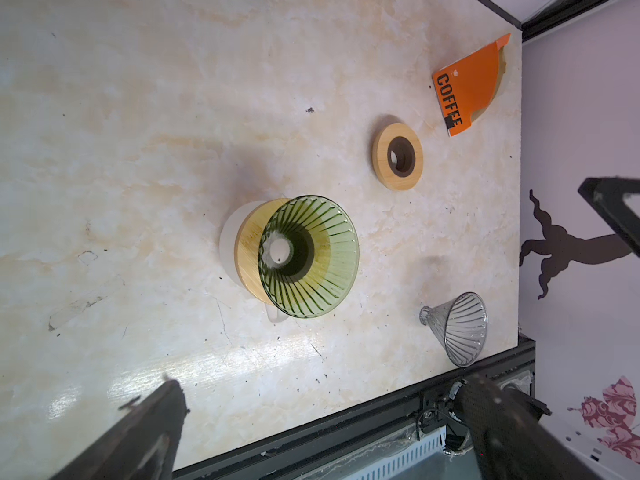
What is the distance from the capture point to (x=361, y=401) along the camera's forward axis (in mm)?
471

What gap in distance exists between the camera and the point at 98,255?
0.971ft

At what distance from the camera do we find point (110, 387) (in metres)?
0.305

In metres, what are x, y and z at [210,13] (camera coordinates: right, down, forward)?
(-0.128, -0.247, 0.338)

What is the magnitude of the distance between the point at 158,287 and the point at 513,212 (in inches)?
28.74

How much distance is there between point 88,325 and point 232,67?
30.6 centimetres

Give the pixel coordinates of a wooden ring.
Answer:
[251, 241]

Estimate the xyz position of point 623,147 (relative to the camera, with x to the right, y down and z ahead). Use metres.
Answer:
(0.623, -0.178, 0.592)

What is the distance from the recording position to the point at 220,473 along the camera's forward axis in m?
0.365

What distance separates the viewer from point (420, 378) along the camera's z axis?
1.767 ft

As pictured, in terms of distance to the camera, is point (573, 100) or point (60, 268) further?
point (573, 100)

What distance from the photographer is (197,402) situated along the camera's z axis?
348 mm

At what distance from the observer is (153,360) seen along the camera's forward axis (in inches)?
12.75

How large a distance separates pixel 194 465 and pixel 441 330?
366mm

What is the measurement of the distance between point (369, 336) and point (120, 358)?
1.091ft

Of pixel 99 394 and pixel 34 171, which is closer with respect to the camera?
pixel 34 171

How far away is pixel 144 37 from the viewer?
12.10 inches

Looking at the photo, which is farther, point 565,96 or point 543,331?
point 543,331
